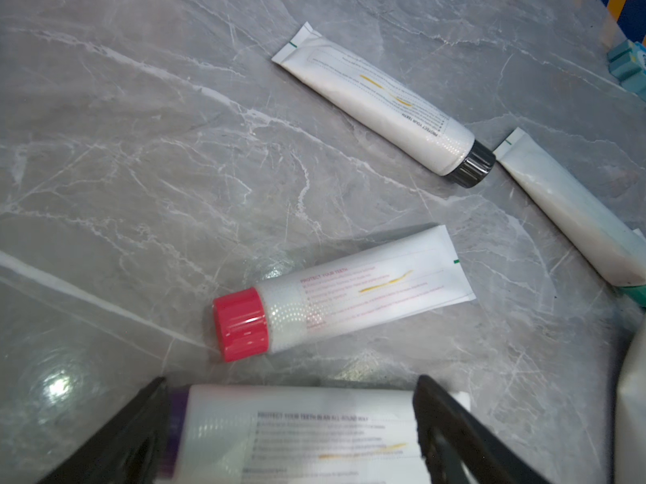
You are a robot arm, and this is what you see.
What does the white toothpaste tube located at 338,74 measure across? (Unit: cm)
3.6
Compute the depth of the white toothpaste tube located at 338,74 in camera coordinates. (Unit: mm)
186
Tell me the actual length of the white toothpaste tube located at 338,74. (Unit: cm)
16.4
